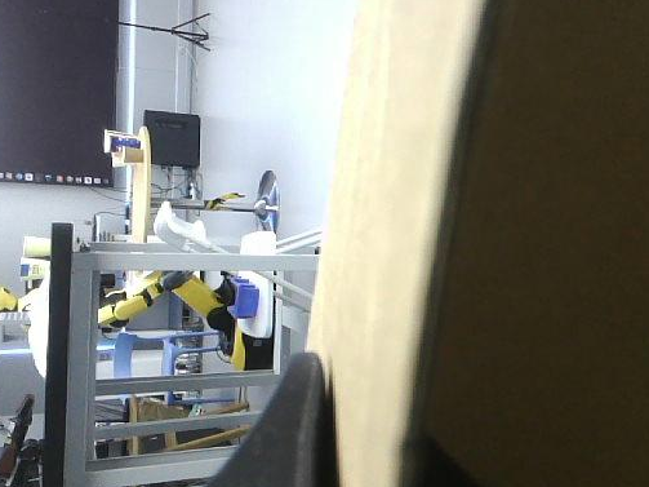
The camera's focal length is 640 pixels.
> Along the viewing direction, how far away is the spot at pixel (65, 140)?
6.03m
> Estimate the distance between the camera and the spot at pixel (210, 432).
3.07m
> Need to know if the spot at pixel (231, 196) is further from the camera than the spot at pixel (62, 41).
no
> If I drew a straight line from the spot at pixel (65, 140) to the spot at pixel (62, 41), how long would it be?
0.91m
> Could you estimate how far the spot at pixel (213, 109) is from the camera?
5.68m
